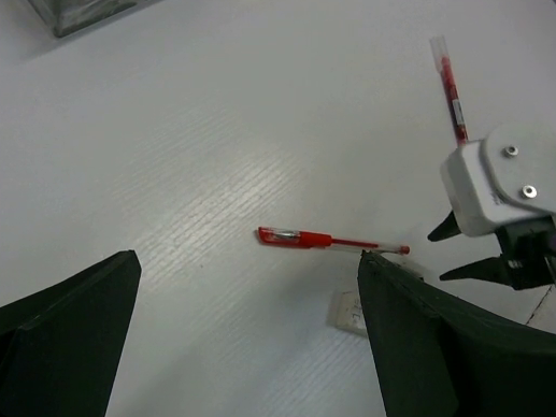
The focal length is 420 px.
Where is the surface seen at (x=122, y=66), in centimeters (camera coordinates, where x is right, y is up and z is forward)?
(-12.8, 11.7, 34.0)

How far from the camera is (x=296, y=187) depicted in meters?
0.373

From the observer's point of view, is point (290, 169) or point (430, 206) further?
point (430, 206)

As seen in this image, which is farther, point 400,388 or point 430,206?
point 430,206

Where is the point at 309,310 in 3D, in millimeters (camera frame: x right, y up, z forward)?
(25, -83, 347)

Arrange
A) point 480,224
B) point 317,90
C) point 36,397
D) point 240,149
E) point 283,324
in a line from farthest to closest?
1. point 317,90
2. point 240,149
3. point 283,324
4. point 480,224
5. point 36,397

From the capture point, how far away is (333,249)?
37.1 centimetres

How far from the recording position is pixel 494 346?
6.4cm

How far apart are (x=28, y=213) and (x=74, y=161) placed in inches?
1.93

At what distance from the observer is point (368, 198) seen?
400mm

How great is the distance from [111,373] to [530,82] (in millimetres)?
608

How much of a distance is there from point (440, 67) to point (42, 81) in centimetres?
41.2

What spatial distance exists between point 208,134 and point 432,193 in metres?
0.235

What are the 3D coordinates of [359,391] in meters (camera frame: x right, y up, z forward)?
(0.067, -0.150, 0.345)

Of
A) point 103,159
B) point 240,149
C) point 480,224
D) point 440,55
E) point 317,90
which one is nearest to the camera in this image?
point 480,224

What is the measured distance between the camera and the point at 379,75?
44.9cm

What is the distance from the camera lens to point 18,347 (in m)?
0.077

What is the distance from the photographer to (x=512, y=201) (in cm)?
18.0

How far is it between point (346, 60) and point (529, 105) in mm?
266

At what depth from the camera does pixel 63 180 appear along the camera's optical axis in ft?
0.983

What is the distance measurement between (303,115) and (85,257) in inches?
8.94

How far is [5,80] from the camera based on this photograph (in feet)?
0.990

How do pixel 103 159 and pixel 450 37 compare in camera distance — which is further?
pixel 450 37
